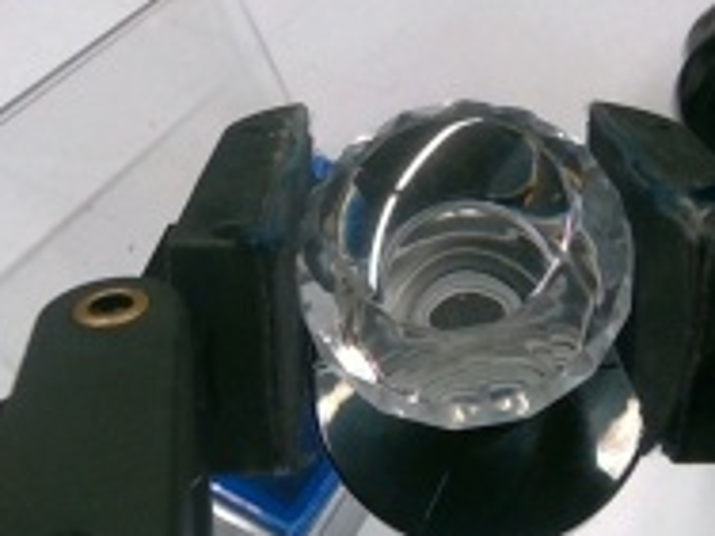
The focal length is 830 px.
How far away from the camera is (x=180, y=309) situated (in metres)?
0.079

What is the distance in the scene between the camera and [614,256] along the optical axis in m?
0.091

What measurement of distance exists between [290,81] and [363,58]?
37 mm

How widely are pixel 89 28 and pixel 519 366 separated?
38.1 centimetres

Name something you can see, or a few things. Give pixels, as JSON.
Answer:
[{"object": "stamp", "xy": [465, 271]}]

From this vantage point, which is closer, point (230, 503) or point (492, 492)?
point (492, 492)

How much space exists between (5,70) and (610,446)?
370mm

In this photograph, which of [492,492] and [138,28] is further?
[138,28]

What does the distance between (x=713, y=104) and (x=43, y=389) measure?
192mm

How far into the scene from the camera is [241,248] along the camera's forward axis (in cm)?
8.0

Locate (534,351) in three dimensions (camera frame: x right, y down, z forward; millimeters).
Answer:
(20, 9, 91)

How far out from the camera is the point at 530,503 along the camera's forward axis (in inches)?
4.14

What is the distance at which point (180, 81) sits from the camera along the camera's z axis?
28.1 cm

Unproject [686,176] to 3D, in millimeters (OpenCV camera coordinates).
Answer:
(37, -10, 89)

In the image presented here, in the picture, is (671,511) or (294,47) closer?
(671,511)

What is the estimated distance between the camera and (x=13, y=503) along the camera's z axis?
0.190 ft

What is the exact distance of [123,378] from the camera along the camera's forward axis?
0.070 metres

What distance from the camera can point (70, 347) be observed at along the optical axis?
7.4cm
